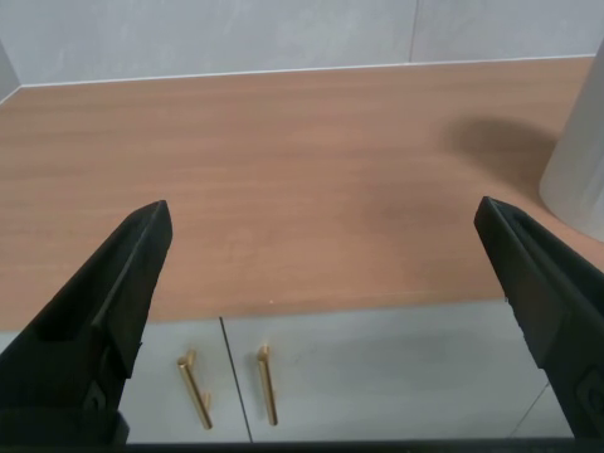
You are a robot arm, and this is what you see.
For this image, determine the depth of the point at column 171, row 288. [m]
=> 0.383
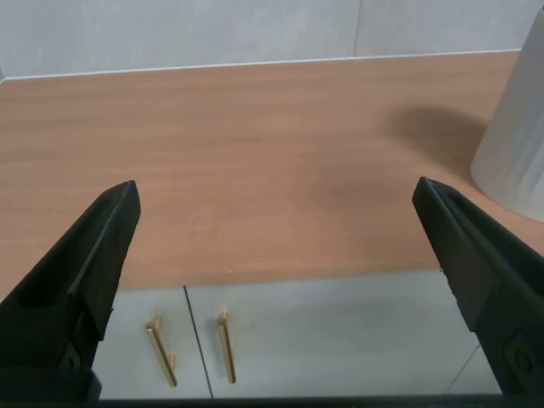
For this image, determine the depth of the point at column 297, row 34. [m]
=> 0.797
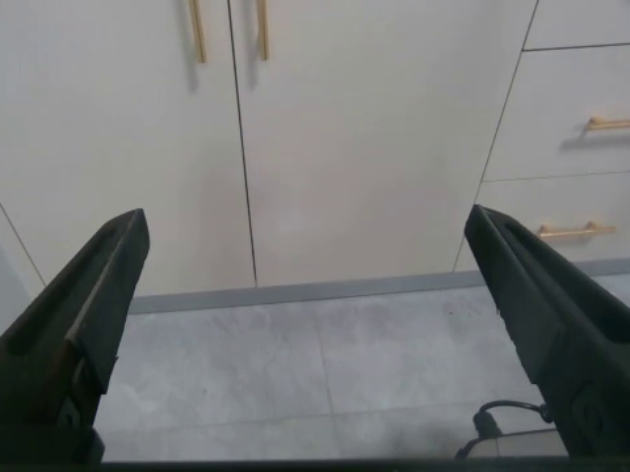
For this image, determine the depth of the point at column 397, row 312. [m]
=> 0.972
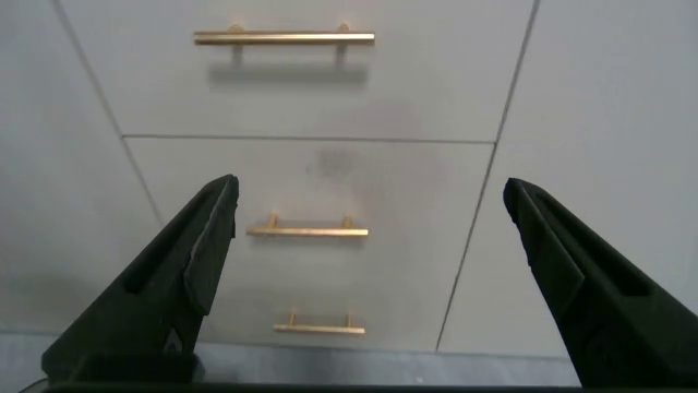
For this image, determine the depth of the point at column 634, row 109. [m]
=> 0.391
